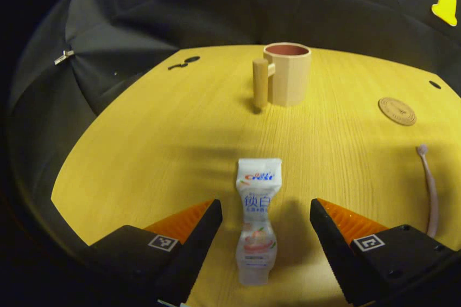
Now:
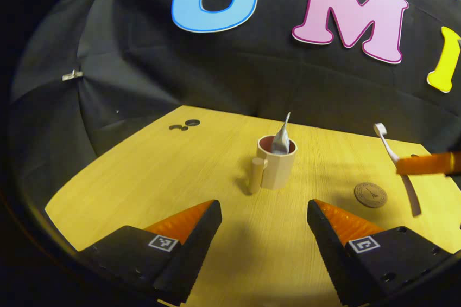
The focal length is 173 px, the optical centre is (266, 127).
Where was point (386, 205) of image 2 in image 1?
[416, 125]
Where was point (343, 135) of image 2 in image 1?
[356, 59]
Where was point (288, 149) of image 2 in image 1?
[298, 53]
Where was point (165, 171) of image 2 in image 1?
[164, 105]
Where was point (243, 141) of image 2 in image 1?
[247, 63]
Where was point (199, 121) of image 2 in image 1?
[198, 57]
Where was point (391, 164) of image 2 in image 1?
[410, 88]
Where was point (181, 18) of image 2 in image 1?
out of view
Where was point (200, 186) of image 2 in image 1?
[203, 111]
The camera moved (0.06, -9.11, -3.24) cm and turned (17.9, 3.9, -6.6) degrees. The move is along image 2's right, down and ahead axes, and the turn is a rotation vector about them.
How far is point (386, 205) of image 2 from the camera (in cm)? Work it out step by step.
In image 1: (416, 125)
Lens distortion: too large to triangulate
Depth by eye ~ 28.3 cm
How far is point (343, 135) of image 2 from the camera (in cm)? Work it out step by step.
In image 1: (356, 59)
Lens distortion: too large to triangulate
Depth by eye ~ 57.8 cm
